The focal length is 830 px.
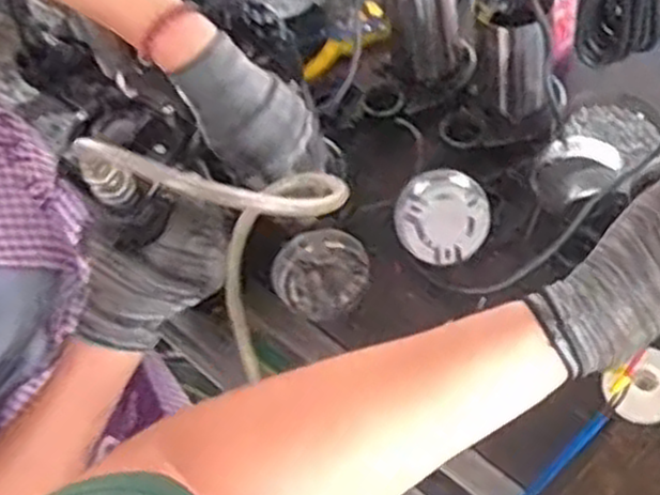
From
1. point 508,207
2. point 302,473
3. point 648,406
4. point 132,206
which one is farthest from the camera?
point 508,207

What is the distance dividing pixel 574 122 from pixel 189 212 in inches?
21.87

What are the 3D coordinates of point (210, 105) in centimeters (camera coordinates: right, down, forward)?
(-9.2, -11.4, 71.5)

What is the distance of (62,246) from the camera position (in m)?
0.724

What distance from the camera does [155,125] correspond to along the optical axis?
778 millimetres

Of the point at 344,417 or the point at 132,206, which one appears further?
the point at 132,206

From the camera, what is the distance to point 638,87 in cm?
96.5

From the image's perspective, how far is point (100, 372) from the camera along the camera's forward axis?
676mm

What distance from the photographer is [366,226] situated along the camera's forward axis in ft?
3.212

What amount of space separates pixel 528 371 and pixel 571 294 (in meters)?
0.051

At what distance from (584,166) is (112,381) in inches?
20.17

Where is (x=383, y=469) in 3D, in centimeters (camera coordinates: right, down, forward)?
(3.2, 12.7, 46.5)

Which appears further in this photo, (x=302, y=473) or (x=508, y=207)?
(x=508, y=207)

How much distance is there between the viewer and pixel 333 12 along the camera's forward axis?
1.157 meters

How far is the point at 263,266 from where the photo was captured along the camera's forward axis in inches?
37.55

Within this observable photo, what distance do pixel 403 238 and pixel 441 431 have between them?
1.583 feet

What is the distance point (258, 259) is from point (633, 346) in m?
0.555

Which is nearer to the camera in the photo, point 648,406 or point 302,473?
point 302,473

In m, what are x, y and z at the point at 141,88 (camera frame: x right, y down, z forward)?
(-0.170, -0.148, 0.841)

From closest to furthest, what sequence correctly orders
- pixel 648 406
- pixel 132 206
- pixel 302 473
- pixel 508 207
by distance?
1. pixel 302 473
2. pixel 132 206
3. pixel 648 406
4. pixel 508 207

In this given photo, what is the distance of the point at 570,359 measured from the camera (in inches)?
18.16

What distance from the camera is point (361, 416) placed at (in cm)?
45.2
